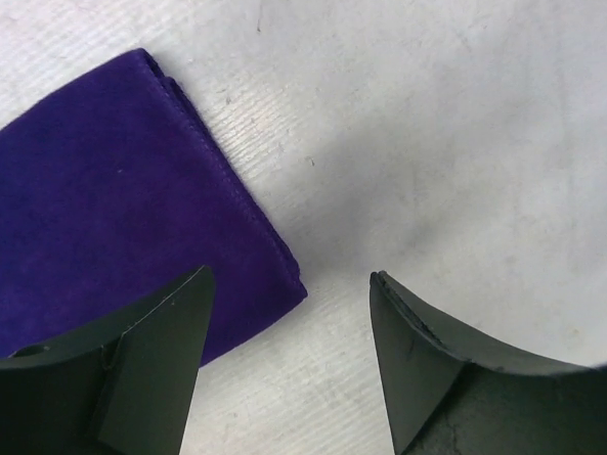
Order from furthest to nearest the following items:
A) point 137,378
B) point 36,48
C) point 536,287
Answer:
point 536,287 > point 36,48 > point 137,378

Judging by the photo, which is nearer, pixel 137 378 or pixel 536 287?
pixel 137 378

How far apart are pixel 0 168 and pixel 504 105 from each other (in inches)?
10.11

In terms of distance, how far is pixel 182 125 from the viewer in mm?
196

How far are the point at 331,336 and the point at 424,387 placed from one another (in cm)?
15.0

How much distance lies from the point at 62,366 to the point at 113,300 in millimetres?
166

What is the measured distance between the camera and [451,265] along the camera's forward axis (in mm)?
220

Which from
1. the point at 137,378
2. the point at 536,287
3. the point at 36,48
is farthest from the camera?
the point at 536,287

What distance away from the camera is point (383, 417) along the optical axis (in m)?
0.237

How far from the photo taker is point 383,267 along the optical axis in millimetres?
220

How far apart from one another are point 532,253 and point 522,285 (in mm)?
19

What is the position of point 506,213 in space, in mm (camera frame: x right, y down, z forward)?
(109, -8, 215)

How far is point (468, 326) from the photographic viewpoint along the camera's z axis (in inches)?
3.63

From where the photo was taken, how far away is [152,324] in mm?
93

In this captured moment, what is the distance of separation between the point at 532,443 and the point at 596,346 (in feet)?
0.765

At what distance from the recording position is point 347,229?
0.216 metres

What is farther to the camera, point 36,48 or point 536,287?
point 536,287

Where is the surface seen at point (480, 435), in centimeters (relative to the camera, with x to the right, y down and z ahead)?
(2.6, 3.1, 5.8)

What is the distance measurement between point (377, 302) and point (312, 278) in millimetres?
91

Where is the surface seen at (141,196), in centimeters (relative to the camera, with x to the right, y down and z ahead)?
(-8.2, -1.6, 20.3)

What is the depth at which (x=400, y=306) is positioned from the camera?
4.16 inches

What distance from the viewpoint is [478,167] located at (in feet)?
0.689

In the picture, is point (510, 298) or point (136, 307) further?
point (510, 298)
